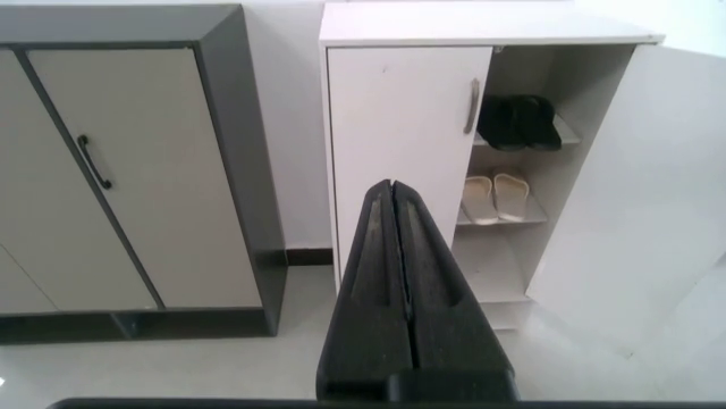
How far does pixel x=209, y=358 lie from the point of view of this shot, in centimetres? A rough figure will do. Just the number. 95
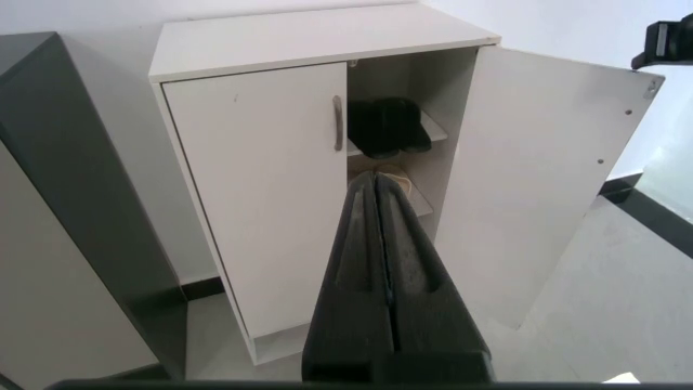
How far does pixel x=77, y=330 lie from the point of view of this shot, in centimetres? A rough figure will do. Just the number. 65
